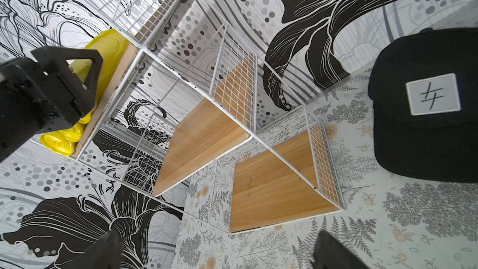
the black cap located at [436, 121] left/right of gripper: right
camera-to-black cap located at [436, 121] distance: 0.288 meters
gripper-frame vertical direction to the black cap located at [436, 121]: down
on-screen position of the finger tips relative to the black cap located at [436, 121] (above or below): below
